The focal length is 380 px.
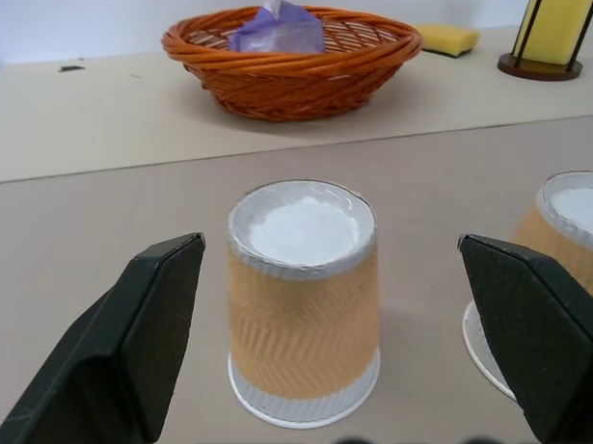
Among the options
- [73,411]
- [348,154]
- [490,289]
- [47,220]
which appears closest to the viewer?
[73,411]

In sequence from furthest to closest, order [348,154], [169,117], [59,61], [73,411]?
[59,61] → [169,117] → [348,154] → [73,411]

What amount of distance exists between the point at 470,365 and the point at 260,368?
0.099 metres

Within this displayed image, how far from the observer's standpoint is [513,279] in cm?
7.9

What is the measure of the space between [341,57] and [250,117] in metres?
0.118

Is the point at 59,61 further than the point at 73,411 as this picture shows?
Yes

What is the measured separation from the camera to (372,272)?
0.456 feet

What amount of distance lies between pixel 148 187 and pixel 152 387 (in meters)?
0.256

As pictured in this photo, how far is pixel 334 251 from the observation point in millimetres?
123

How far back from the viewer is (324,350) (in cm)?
13.7

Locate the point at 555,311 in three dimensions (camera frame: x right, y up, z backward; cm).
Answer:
(4.6, -1.6, -6.6)

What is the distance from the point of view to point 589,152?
0.325 meters

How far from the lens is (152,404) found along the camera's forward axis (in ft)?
0.227

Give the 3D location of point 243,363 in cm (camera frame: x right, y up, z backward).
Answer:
(-2.1, -5.7, -15.3)

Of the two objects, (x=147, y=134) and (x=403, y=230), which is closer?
(x=403, y=230)

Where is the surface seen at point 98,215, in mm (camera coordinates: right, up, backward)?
(-141, 5, -274)

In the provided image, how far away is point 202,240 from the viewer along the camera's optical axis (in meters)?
0.099

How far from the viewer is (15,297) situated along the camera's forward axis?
0.705 feet

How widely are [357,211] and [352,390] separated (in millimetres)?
76

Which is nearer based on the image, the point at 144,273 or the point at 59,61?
the point at 144,273

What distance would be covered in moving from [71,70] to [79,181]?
1.189 ft

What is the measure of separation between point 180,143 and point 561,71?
47.2 cm

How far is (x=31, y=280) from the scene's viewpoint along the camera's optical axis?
22.5 centimetres
